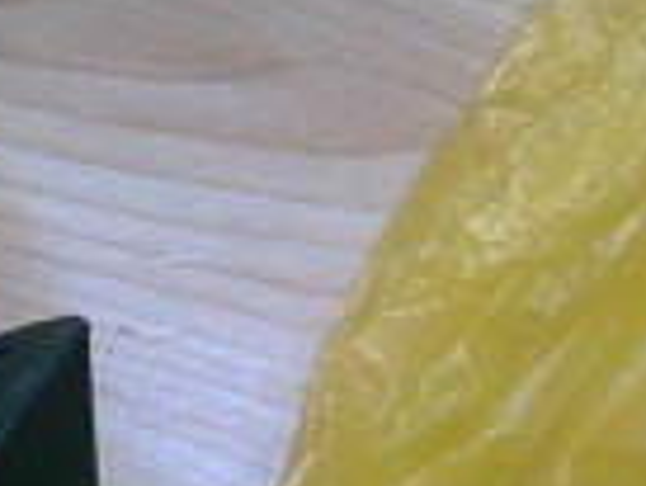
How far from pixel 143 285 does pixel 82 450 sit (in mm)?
75

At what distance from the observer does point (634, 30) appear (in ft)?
0.524

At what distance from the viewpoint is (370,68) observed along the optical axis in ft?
0.673

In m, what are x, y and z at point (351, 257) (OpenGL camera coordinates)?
(0.005, -0.003, -0.176)

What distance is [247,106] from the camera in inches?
7.75

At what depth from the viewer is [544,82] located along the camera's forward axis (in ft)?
0.639

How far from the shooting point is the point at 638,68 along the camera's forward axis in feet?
0.514

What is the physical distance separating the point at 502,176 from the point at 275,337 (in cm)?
4.4

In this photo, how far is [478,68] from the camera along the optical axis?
0.207m

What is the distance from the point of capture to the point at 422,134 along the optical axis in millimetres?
195

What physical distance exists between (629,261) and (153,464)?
0.248ft

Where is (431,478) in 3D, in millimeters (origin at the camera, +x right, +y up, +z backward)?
(14, -31, -133)

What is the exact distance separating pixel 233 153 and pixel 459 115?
0.044 metres

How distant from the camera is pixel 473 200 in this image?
0.151m

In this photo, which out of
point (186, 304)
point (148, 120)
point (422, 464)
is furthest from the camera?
point (148, 120)

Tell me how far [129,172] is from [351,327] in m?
0.060

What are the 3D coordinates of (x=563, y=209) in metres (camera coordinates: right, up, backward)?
(0.035, 0.005, -0.149)

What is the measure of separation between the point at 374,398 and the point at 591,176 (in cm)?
4.7

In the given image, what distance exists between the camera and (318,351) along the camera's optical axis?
16.4 cm

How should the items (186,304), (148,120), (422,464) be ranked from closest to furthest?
(422,464), (186,304), (148,120)

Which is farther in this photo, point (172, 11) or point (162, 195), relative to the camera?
point (172, 11)

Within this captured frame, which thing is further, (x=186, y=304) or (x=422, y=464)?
(x=186, y=304)
